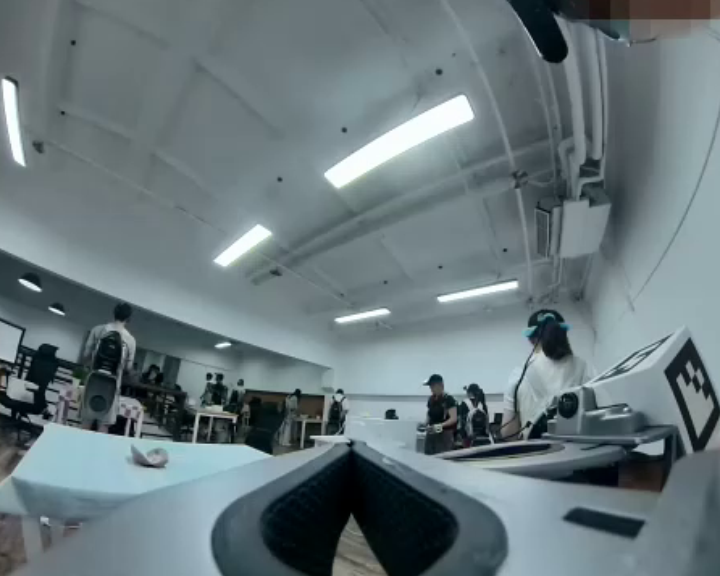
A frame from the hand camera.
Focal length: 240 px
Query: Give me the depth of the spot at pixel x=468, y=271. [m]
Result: 3.97 metres
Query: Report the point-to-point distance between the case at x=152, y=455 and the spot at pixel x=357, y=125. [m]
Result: 2.96 metres
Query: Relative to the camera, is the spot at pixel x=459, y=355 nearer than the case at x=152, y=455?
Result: No
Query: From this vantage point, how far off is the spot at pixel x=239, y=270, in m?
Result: 4.55 metres
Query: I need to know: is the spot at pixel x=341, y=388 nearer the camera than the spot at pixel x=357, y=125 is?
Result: No
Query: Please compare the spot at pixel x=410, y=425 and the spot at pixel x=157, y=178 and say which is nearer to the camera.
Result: The spot at pixel x=410, y=425
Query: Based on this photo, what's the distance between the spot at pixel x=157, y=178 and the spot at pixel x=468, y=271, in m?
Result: 4.99 metres
